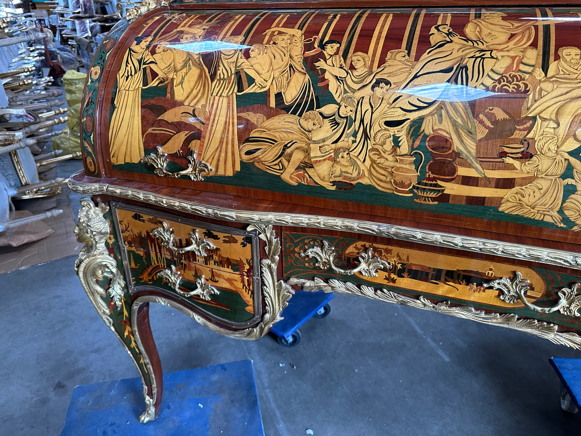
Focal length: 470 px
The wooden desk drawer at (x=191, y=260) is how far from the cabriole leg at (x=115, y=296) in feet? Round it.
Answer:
1
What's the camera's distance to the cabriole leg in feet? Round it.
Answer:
4
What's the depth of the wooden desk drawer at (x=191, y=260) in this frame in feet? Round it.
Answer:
4
